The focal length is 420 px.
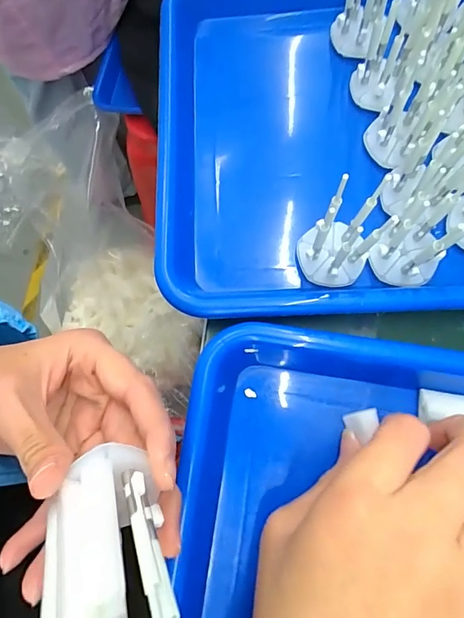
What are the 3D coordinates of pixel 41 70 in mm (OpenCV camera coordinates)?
(-289, -362, 595)

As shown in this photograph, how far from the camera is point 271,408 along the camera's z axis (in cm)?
23.6

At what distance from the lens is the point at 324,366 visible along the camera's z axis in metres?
0.228

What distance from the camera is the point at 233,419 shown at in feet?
0.769

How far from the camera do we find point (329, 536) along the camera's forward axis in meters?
0.160

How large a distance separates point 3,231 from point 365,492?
3.612ft

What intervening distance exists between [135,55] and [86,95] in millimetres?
101

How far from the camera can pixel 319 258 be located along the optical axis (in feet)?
0.798

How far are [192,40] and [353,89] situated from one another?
0.407 ft

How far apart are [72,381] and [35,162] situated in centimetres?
99.6

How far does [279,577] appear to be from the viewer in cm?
16.8

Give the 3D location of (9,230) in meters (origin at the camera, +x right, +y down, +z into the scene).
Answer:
(-0.572, -0.202, 1.027)

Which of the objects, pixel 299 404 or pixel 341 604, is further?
pixel 299 404

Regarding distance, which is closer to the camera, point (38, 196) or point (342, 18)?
point (342, 18)

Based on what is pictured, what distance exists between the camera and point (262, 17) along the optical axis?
0.979 feet

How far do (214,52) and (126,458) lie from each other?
295mm

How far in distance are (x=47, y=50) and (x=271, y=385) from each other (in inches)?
23.13

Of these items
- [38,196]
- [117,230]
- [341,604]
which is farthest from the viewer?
[38,196]

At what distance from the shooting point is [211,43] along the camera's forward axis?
11.93 inches

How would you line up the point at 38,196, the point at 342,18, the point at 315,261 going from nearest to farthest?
the point at 315,261, the point at 342,18, the point at 38,196

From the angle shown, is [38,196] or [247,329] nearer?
[247,329]

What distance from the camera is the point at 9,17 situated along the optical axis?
487 millimetres

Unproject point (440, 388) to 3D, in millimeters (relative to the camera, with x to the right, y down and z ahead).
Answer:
(108, 40, 226)
